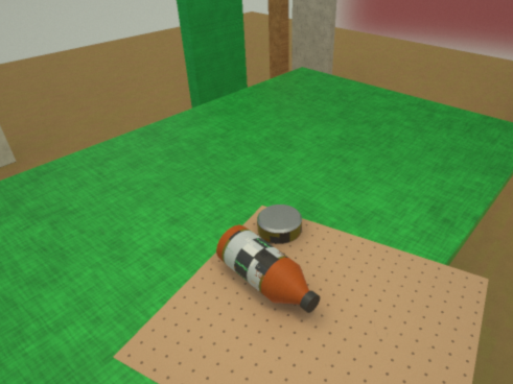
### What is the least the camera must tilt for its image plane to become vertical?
35°

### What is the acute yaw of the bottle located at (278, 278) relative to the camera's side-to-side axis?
49°

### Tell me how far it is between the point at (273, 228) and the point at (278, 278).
15.1 cm

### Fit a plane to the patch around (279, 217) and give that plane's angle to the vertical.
90°

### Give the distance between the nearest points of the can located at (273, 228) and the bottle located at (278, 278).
3.1 cm

